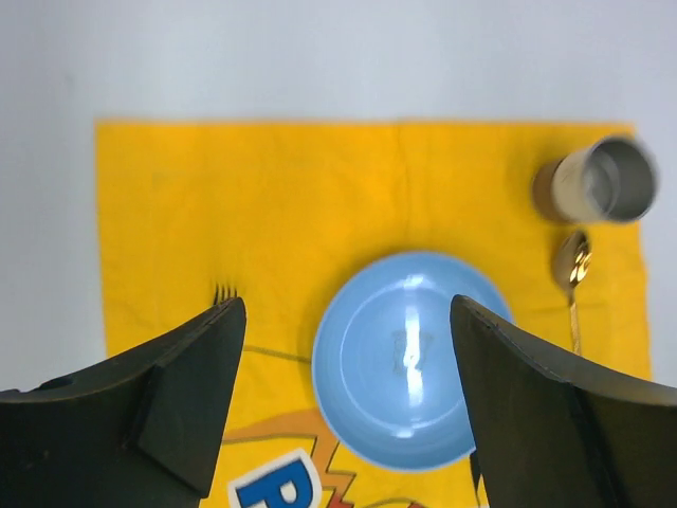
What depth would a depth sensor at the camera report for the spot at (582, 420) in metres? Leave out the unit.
0.064
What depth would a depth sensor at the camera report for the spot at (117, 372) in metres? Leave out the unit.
0.081
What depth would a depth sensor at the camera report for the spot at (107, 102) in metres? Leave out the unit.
0.355
